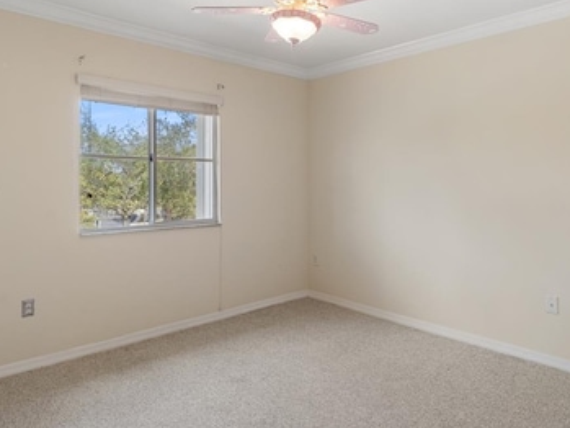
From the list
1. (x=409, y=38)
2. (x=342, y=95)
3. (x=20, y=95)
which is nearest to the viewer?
(x=20, y=95)

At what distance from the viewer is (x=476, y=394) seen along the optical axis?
8.98ft

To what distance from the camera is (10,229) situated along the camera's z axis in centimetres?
307

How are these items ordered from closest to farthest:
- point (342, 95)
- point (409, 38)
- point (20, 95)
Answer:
point (20, 95)
point (409, 38)
point (342, 95)

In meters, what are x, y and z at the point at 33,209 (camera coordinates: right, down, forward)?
(-1.68, -0.04, 3.16)

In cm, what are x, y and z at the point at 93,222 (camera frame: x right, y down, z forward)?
(-143, 6, 352)

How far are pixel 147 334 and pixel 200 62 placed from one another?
2.29m

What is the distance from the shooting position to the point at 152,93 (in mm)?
3639

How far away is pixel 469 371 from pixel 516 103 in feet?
6.19

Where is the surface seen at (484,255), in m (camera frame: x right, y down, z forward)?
(1.52, 0.31, 3.45)

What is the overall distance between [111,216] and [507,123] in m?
3.05

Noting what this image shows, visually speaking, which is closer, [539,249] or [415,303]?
[539,249]

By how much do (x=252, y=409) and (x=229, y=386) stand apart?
32 centimetres

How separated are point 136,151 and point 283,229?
1.66 m

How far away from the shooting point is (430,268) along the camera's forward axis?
3816 millimetres

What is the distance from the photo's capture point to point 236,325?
4.04 metres

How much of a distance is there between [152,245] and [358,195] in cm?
191

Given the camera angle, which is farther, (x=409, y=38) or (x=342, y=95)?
(x=342, y=95)

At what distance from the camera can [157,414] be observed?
2.59 m

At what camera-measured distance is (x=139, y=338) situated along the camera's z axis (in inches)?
145

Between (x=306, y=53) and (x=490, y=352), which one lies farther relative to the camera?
(x=306, y=53)

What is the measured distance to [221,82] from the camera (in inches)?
161

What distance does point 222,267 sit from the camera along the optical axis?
423 cm
